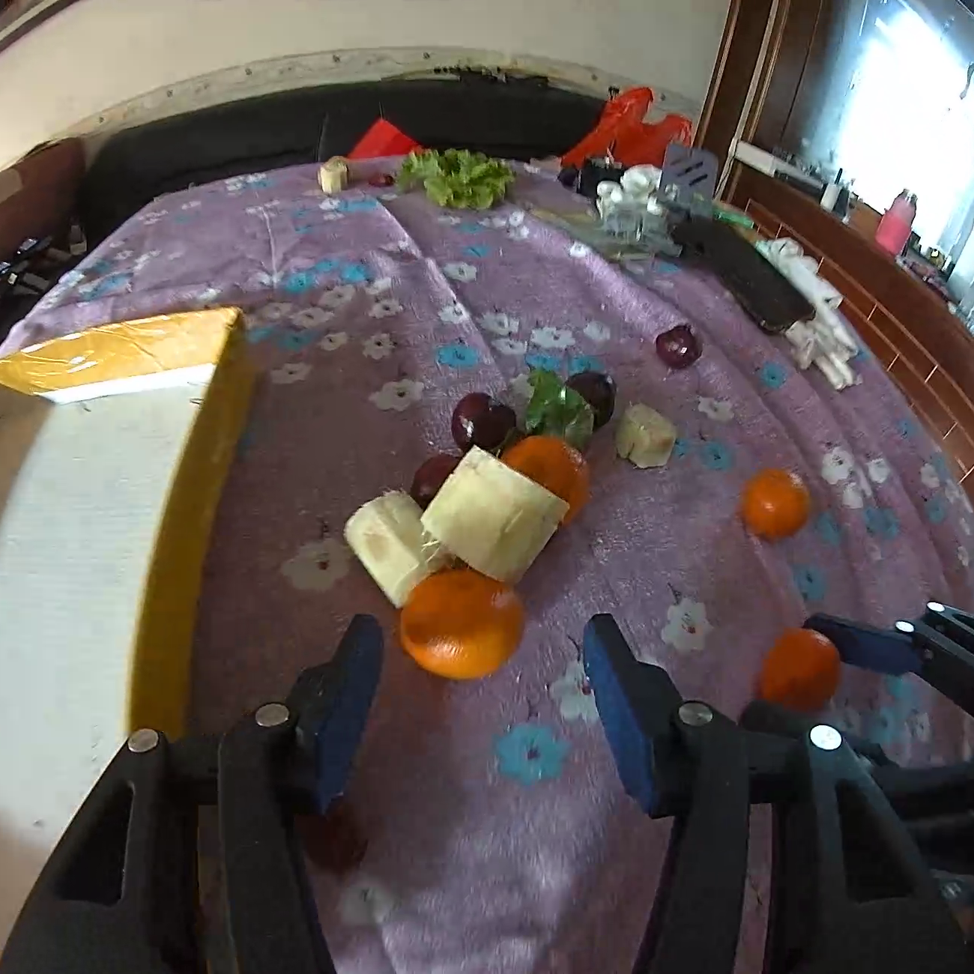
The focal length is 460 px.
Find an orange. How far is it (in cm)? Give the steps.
Pixel: (461, 624)
Endpoints: (405, 603), (516, 648)
Span in pixels = sqrt((516 - 405)^2 + (648 - 603)^2) = 120 px
True span: about 3.6 cm
Distance from the camera = focal length * true span / span in pixels = 460 * 3.6 / 120 = 13.8 cm
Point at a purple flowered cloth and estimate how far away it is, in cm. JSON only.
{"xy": [488, 787], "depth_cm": 12.6}
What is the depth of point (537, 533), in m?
0.14
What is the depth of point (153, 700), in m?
0.10
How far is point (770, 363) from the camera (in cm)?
28.2
